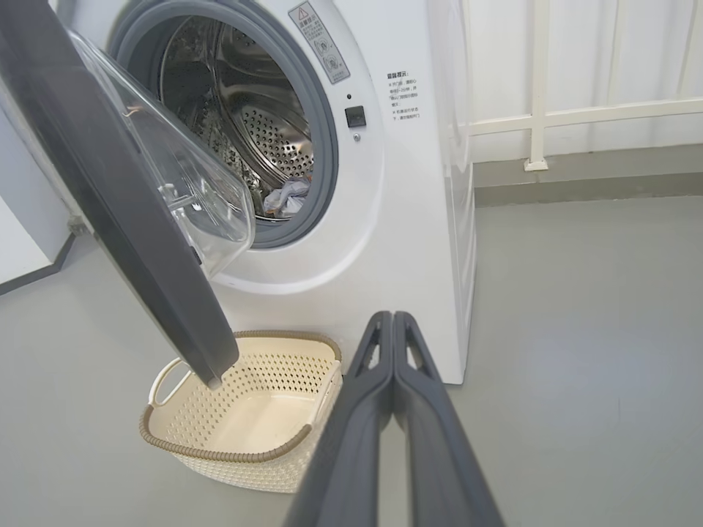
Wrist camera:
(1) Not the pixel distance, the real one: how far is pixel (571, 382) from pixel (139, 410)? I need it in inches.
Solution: around 31.7 inches
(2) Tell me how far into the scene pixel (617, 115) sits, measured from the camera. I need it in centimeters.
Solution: around 100.3 centimeters
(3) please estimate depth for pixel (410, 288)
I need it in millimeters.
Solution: around 494 millimeters
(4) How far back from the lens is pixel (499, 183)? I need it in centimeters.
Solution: around 111.7 centimeters
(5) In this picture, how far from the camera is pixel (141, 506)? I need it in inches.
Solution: around 22.0 inches
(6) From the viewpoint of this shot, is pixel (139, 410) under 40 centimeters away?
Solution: no
